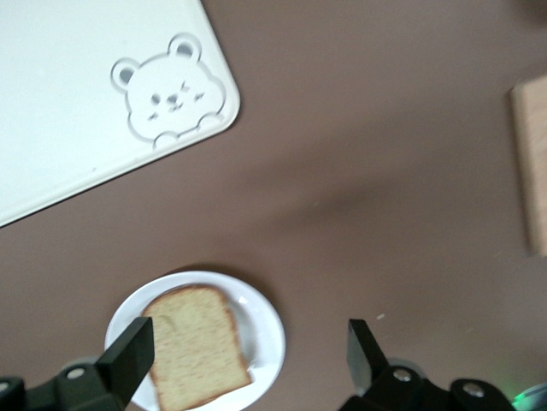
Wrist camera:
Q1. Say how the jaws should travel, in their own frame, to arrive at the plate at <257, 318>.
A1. left by 1.0 centimeters, down by 11.5 centimeters, forward by 25.3 centimeters

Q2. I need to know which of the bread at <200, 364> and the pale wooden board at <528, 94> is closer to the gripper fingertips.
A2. the bread

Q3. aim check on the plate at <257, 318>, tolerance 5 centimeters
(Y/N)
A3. N

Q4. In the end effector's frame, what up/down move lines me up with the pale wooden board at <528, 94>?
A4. up by 16.8 centimeters

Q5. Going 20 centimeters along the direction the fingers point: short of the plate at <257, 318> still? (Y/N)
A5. Y

